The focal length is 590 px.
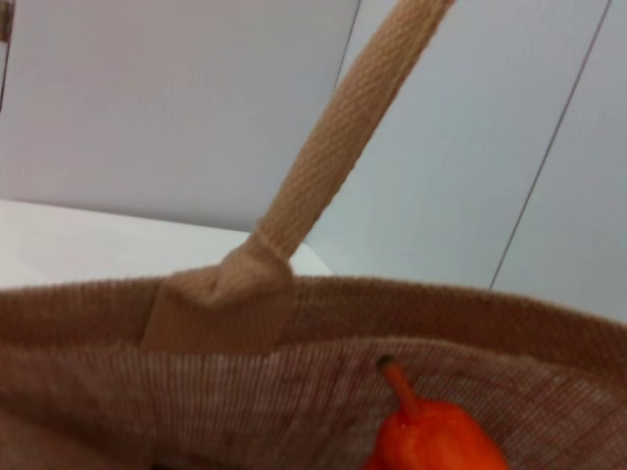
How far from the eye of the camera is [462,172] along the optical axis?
52.6 centimetres

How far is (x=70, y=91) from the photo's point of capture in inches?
24.54

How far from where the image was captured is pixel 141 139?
674 mm

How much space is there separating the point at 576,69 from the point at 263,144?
1.278 ft

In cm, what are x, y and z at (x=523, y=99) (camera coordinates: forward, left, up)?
(47.5, -16.2, 10.9)

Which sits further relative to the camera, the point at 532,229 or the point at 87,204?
the point at 87,204

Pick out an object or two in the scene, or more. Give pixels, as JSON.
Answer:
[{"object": "woven wall", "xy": [196, 402]}, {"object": "orange", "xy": [430, 441]}]

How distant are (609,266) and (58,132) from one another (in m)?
0.54

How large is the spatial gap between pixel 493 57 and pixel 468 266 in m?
0.18

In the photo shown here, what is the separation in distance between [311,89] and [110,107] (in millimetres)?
233

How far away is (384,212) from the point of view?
629 millimetres

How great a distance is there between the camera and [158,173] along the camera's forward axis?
27.45 inches

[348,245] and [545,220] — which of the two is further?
[348,245]

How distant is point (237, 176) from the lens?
73.7cm

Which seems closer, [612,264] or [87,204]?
[612,264]

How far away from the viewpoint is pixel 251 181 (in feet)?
2.45

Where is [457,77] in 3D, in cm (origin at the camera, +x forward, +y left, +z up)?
(54.0, -12.4, 14.4)

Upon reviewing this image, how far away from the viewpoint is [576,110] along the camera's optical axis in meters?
0.44
